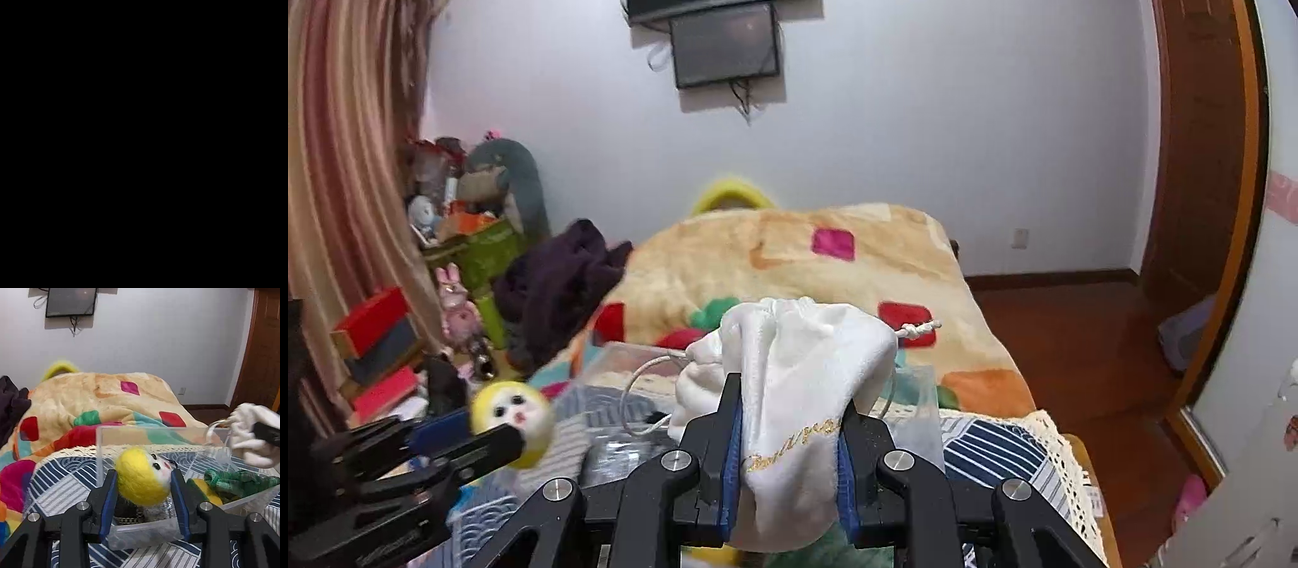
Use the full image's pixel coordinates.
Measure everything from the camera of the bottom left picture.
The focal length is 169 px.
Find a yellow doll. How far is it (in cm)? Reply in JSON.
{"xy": [142, 477], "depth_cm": 11.1}
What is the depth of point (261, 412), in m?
0.15
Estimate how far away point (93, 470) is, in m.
0.26
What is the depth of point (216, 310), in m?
1.41
